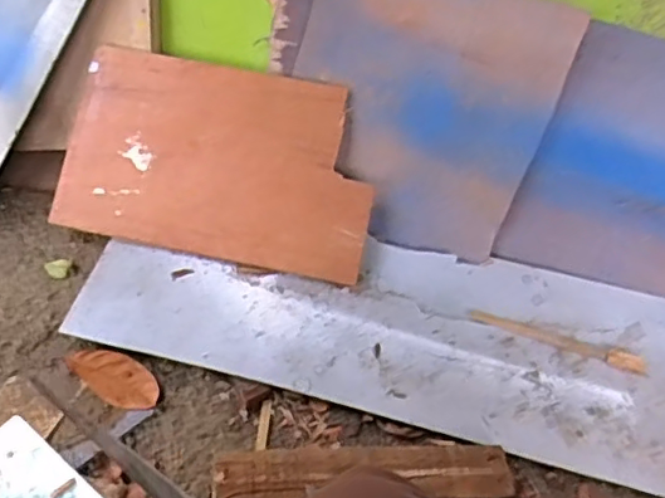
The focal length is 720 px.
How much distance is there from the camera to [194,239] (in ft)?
3.593

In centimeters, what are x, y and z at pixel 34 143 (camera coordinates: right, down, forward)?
(-49.8, -17.6, 118.5)

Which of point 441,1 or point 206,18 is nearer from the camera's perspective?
point 441,1

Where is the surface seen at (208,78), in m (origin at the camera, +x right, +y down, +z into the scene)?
(-0.196, -0.269, 1.121)

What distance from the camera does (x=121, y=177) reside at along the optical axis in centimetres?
110.5

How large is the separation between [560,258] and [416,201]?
23.0 centimetres

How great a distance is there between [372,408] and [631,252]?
455mm

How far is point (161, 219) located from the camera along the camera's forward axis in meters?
1.095

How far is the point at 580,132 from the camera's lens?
41.20 inches

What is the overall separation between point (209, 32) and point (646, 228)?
0.748 m

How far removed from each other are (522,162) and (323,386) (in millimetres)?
437

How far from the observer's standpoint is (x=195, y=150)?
1103 mm

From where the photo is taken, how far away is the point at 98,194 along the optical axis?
3.620 ft

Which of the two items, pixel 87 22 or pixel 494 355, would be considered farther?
pixel 87 22

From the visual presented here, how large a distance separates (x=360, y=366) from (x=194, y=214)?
34.4 centimetres

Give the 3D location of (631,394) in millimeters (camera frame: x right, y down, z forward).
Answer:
(420, 204, 1021)

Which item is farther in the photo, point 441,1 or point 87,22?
point 87,22

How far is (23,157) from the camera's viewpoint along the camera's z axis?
1.186 metres

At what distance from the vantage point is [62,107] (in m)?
1.177

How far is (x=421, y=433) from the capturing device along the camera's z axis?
3.142 feet

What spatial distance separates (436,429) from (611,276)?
14.19 inches
